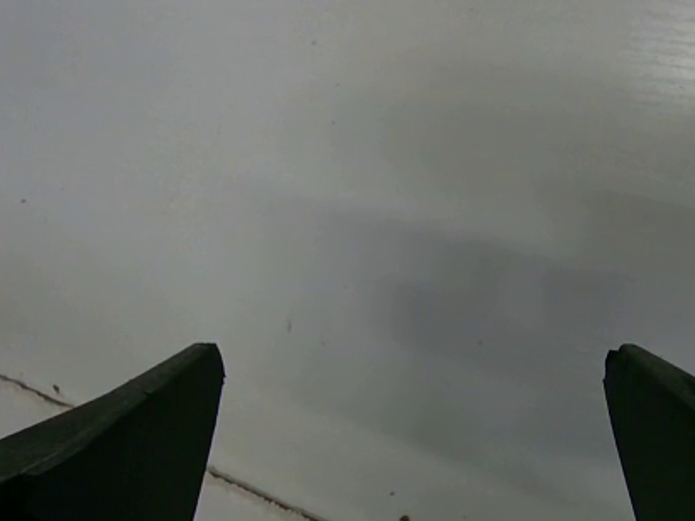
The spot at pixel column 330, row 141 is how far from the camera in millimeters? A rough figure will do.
259

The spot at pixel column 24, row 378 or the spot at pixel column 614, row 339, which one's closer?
spot at pixel column 614, row 339

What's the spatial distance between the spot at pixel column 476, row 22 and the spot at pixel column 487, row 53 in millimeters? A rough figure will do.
11

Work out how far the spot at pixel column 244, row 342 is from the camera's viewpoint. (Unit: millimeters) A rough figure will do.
297

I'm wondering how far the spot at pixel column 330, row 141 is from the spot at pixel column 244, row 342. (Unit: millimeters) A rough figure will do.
98

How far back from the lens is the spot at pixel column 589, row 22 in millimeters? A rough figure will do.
203

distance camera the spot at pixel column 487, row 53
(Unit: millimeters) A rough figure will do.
222

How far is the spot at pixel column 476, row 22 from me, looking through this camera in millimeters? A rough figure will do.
222

